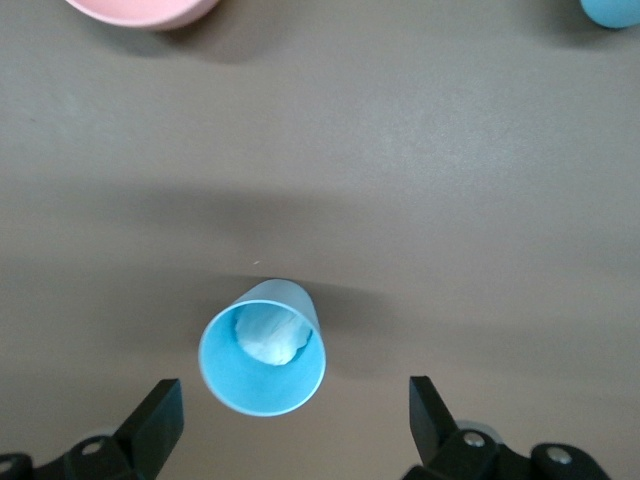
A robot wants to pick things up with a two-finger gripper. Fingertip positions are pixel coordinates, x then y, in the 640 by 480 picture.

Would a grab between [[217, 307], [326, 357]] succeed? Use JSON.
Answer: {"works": true}

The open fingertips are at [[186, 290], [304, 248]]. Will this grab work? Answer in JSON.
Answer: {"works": false, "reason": "slips"}

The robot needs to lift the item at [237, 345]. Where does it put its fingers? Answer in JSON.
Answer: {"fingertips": [[227, 293], [332, 337]]}

